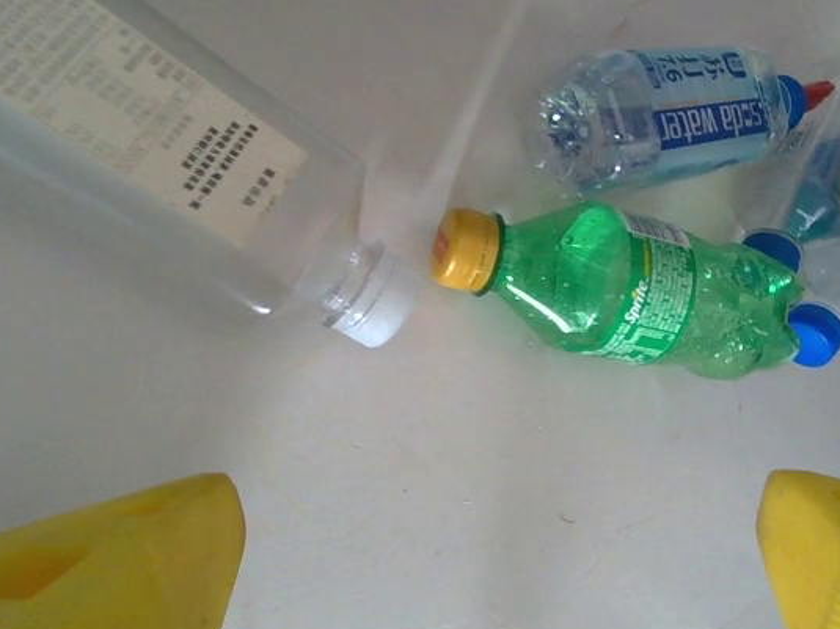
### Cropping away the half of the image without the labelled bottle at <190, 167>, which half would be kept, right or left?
left

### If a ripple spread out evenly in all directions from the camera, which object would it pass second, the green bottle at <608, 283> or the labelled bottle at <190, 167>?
the green bottle

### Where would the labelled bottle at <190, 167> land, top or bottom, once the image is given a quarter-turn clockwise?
top

